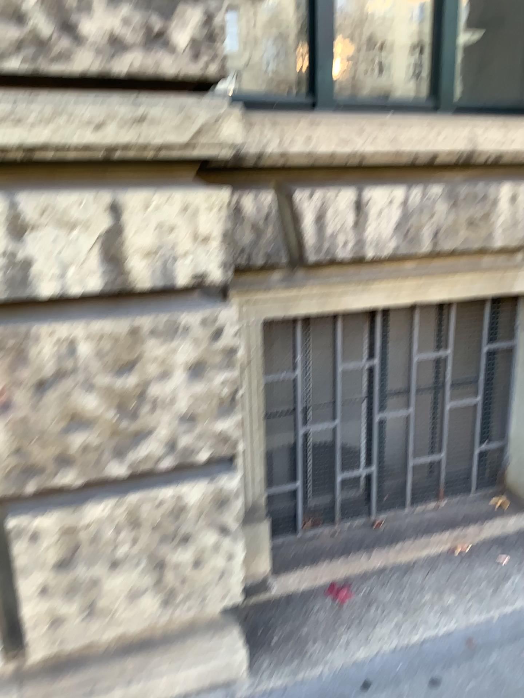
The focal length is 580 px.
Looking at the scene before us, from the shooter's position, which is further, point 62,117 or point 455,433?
point 455,433

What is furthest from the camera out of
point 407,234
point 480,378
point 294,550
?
point 480,378

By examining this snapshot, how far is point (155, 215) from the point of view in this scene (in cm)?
145

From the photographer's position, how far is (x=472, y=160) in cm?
212

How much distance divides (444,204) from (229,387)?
1.07 meters

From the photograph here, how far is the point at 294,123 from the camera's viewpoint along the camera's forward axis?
1807mm

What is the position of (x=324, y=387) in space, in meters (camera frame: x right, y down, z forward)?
(0.26, 0.18, 2.32)

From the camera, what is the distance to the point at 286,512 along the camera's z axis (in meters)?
2.43

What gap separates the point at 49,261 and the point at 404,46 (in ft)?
13.2

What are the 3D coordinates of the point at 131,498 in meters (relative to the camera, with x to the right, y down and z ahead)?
(-0.36, 0.44, 1.62)

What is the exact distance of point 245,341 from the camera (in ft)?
6.43

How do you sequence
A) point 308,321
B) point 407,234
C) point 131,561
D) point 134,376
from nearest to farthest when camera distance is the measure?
point 134,376
point 131,561
point 407,234
point 308,321

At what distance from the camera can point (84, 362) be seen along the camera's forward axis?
4.85 ft

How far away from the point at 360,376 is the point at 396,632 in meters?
0.95

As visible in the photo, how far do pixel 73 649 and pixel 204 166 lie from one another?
1.46 m

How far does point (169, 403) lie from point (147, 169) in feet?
2.05

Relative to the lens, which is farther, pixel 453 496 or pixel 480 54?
pixel 480 54

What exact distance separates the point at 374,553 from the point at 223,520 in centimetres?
94

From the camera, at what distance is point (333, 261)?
2043 millimetres

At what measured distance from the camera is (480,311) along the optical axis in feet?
8.27

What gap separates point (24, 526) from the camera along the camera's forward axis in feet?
5.02

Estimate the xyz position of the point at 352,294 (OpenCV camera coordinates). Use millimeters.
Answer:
(333, -171, 2115)

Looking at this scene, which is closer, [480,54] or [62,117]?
[62,117]
